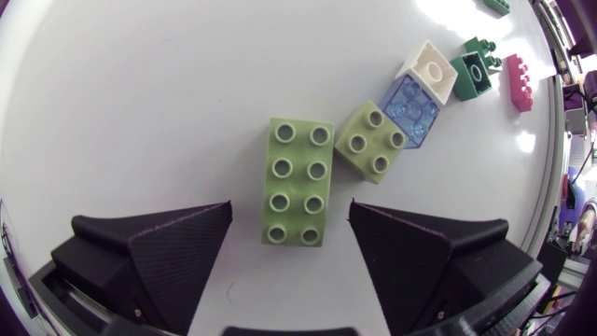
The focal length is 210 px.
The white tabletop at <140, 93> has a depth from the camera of 11.6cm.
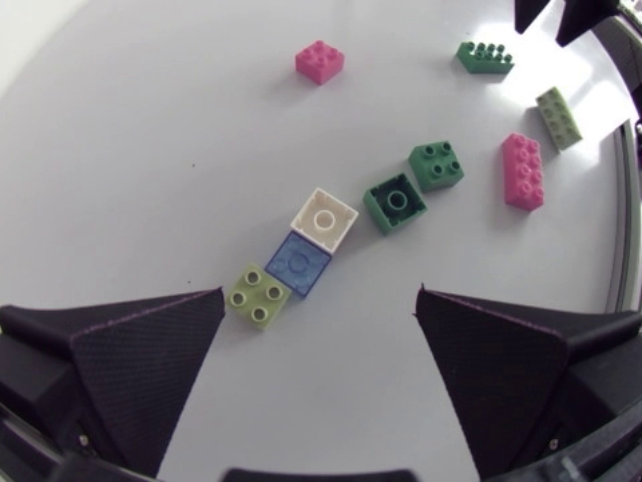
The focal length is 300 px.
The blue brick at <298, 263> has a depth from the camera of 18.6cm.
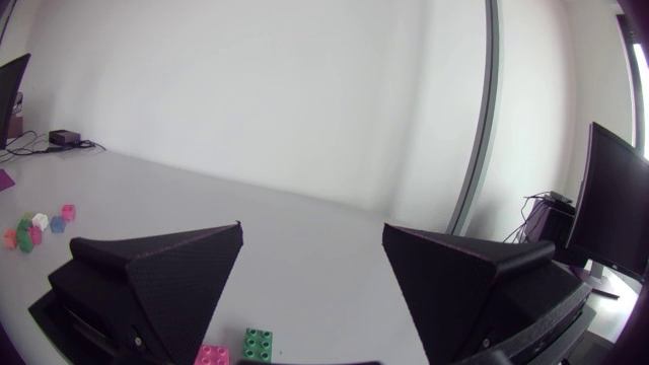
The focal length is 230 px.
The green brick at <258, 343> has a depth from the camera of 19.5cm.
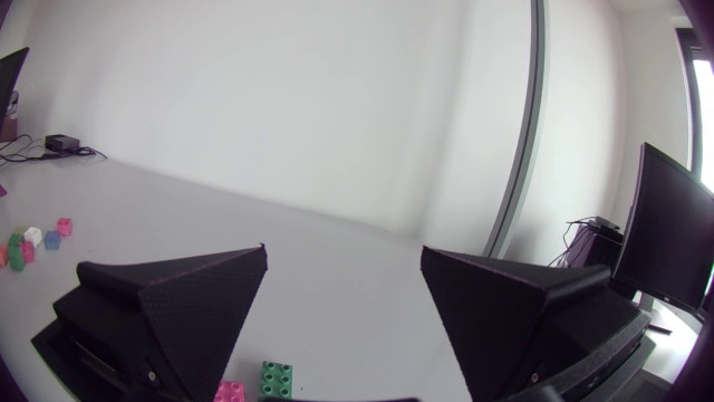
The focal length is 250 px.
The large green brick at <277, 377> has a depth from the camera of 18.9cm.
